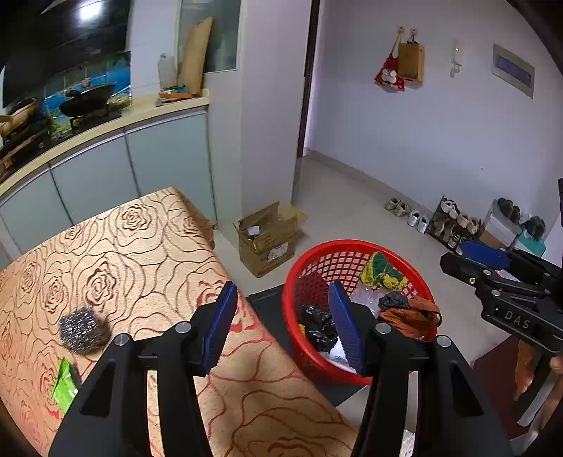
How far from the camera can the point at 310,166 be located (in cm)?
211.0

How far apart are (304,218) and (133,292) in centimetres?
91.5

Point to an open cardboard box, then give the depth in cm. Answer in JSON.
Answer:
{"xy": [267, 238], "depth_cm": 94.2}

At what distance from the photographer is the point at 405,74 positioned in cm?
108.4

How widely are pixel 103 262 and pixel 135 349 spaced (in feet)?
0.83

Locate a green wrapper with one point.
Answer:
[65, 385]

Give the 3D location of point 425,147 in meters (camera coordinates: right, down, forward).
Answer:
(1.143, -0.681, 1.345)

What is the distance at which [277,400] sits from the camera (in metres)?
0.14

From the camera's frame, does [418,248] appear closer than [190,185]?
No

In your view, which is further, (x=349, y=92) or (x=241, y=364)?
(x=349, y=92)

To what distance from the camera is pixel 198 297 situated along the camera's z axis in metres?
0.21

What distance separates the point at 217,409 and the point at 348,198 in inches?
68.33

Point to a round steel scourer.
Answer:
(83,332)

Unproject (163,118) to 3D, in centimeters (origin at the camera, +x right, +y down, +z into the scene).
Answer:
(-48.3, -47.6, 70.8)

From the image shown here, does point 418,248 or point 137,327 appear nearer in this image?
point 137,327

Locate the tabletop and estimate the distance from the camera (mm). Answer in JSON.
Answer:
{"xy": [148, 252], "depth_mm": 252}

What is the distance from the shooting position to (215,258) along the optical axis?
0.846 ft

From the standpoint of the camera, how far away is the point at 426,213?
153.4cm

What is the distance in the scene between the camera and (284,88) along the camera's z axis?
71.8 cm

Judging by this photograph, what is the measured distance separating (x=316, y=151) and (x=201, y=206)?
5.149ft

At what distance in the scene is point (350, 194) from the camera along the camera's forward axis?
174.4cm
